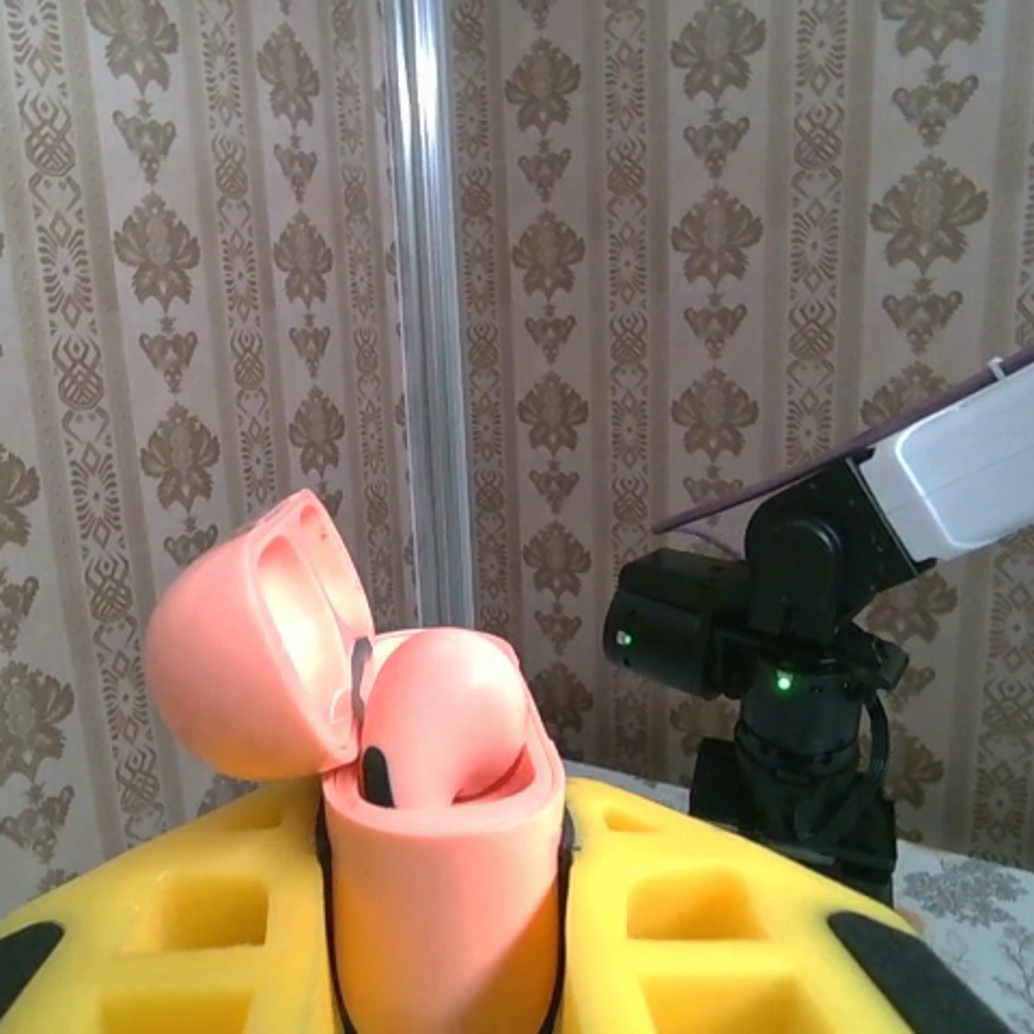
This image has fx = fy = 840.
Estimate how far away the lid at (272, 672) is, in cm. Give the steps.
True size ≈ 2.0 cm
Edges: (215, 547), (318, 772)
Apparent size = √((318 - 215)² + (772 - 547)²) = 247 px
Depth = focal length · true size / apparent size = 840 · 2.0 / 247 = 6.8 cm
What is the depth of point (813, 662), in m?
0.39
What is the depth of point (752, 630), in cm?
41.1
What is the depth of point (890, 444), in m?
0.35
